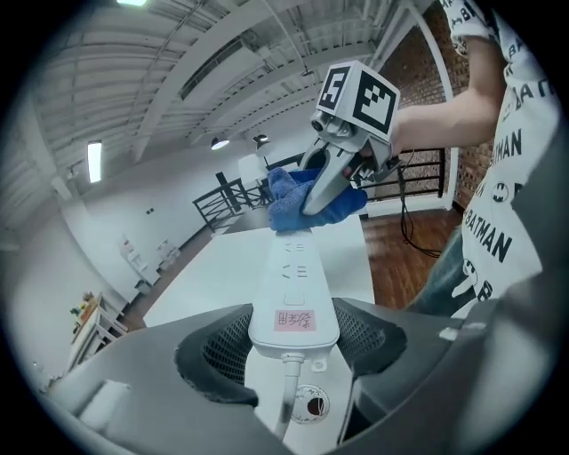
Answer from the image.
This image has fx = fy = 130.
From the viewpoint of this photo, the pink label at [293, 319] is 8.7 cm away.
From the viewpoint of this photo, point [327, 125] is 14.0 cm away.
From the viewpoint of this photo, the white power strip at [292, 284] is 11.3 cm away.
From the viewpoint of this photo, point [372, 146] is 11.7 cm away.
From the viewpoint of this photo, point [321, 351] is 6.9 cm away.
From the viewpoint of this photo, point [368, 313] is 6.8 cm away.
